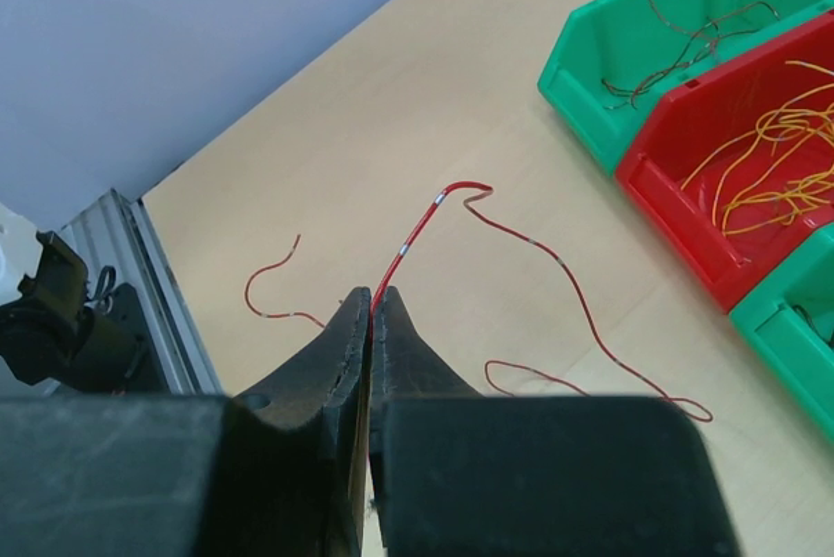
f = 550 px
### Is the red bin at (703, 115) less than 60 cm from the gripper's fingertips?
yes

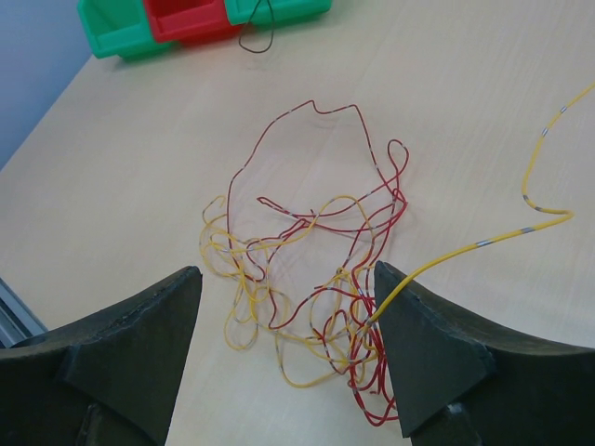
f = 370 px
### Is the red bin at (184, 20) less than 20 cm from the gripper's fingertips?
no

